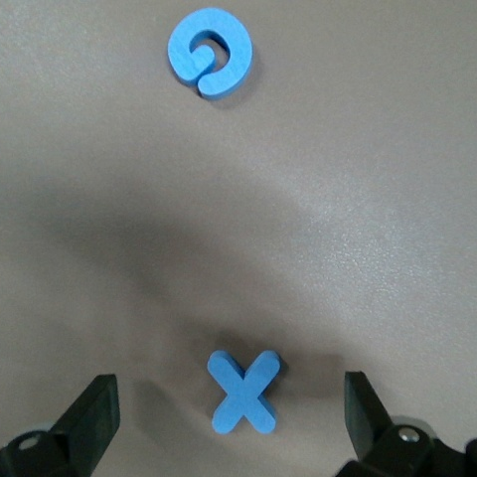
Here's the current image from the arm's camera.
What's the distance to the small blue letter at [208, 24] from the camera position?
(A) 3 inches (B) 6 inches
(B)

